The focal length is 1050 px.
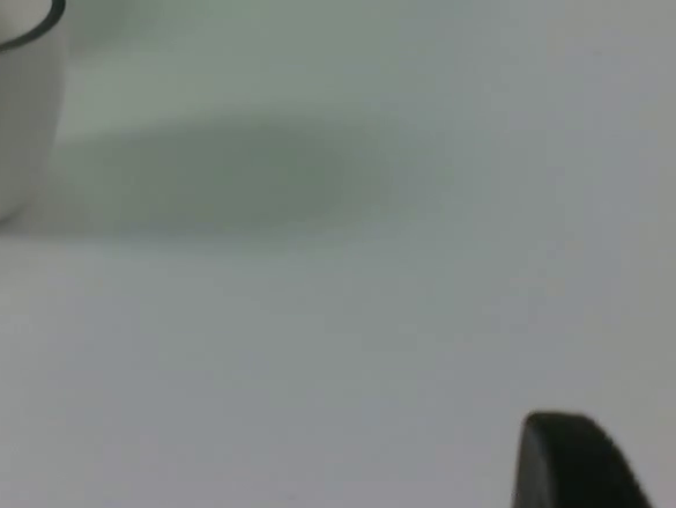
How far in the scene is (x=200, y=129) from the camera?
42.5 cm

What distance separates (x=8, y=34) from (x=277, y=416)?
0.524 feet

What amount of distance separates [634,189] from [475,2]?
16.1 centimetres

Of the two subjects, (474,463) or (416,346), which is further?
(416,346)

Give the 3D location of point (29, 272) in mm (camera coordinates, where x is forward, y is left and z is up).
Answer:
(350, 104, -6)

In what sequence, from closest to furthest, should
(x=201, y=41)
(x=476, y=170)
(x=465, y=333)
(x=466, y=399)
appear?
(x=466, y=399), (x=465, y=333), (x=476, y=170), (x=201, y=41)

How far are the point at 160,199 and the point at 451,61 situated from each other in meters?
0.17

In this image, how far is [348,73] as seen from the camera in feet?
1.53

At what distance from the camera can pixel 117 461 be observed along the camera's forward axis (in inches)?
11.49

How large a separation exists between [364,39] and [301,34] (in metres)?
0.03

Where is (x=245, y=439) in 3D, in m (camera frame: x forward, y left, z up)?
(0.302, 0.027, -0.053)

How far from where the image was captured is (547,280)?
36.7 centimetres

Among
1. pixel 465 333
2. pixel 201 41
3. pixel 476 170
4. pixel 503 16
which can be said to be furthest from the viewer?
pixel 503 16

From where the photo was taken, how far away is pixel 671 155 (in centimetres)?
43.2

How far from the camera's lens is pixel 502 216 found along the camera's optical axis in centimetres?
39.2

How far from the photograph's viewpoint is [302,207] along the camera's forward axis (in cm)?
38.9

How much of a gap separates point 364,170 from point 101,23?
6.44 inches

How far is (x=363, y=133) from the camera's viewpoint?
43.0 cm

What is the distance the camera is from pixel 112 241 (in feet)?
1.20

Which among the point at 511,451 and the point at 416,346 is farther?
the point at 416,346

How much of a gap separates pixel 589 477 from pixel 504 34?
430mm

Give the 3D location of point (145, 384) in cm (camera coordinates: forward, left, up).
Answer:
(31.5, 5.8, -3.9)

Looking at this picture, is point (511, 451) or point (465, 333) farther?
point (465, 333)
